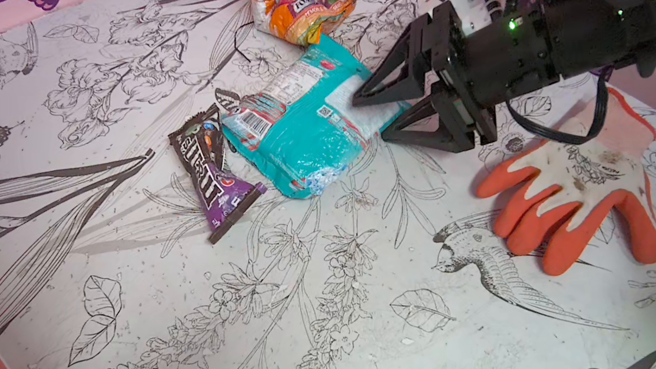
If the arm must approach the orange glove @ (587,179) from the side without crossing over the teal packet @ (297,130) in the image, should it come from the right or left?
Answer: right
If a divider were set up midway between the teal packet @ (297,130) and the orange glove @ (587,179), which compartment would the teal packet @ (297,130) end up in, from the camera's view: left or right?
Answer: left
